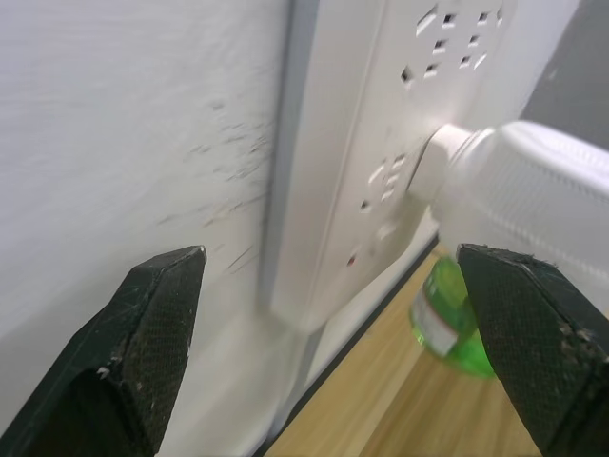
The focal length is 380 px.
Q1. Say how far point 386,387 is from point 295,63. In millimetres, please. A rough figure will do.
A1. approx. 299 mm

Q2. Order point 295,63 and point 386,387 by distance to the camera: which is closest?
A2. point 295,63

Q3. How far is it from point 186,186 over to point 364,371, in millimetres? A rough figure will do.
A3. approx. 286 mm

Q4. i need the depth for point 27,212
In millimetres, please. A rough figure will do.
A4. approx. 70 mm

Q5. Is it the case that point 186,186 lies farther from the camera than point 376,326?
A5. no

Q6. Guess how far point 177,364 is from the lens. In millimetres, please. A rough figure will do.
A6. approx. 80 mm

